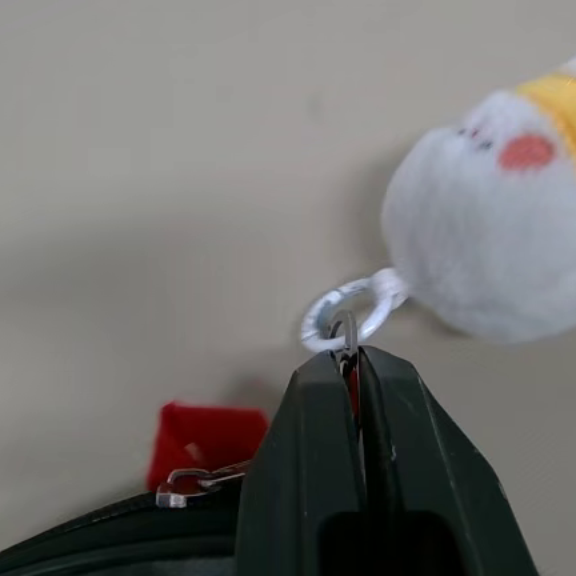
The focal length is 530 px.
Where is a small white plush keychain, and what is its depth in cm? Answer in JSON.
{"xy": [572, 196], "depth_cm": 9.3}
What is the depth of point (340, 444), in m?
0.068
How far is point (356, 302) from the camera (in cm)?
12.1
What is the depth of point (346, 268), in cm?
12.7
